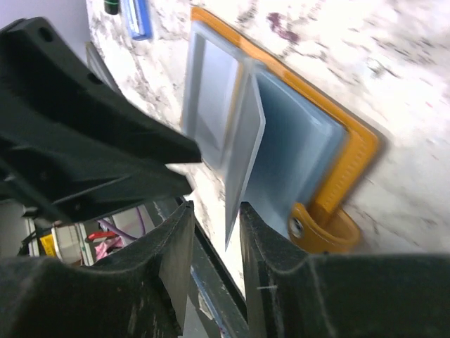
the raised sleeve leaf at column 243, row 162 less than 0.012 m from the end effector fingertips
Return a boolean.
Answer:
false
